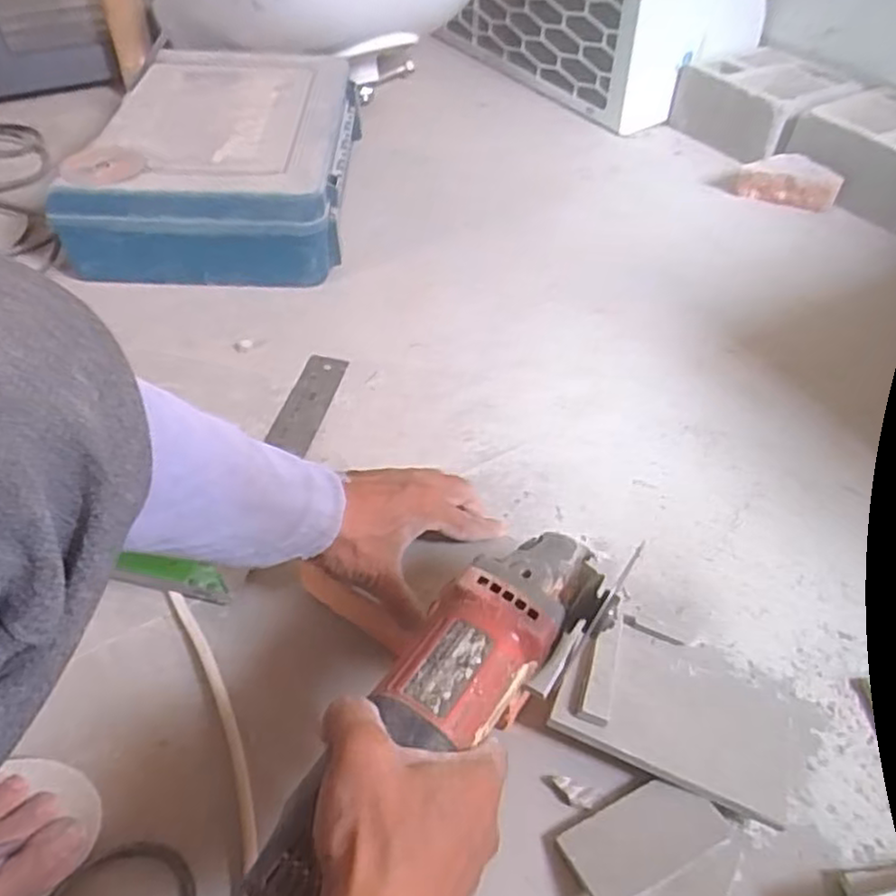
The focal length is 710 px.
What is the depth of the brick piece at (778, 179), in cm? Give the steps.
Edges: (735, 170), (840, 191)
Physical size ≈ 15.9 cm
Size in pixels = √((840 − 735)² + (191 − 170)²) = 107 px
Depth = focal length × physical size ÷ size in pixels = 710 × 15.9 ÷ 107 = 105.5 cm
